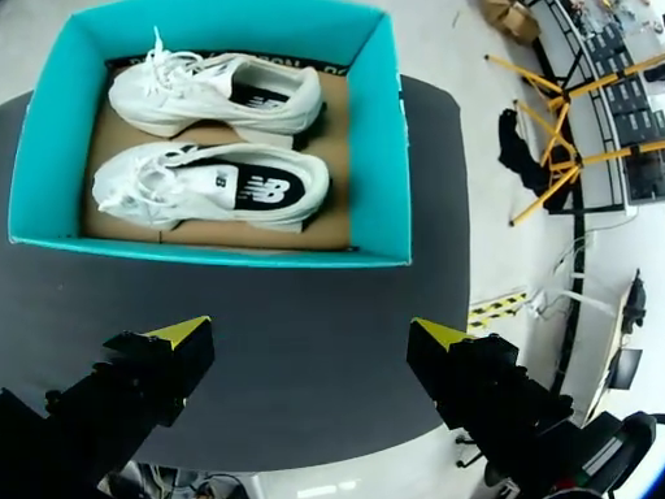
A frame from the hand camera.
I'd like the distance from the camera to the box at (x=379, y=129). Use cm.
27.4 centimeters.
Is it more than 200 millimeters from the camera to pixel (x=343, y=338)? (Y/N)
Y.
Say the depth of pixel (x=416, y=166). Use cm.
40.9 centimeters.
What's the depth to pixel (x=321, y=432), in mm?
390 millimeters.
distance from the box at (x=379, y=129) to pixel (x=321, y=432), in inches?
18.0 inches.
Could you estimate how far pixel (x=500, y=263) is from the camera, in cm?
149.1 centimeters.
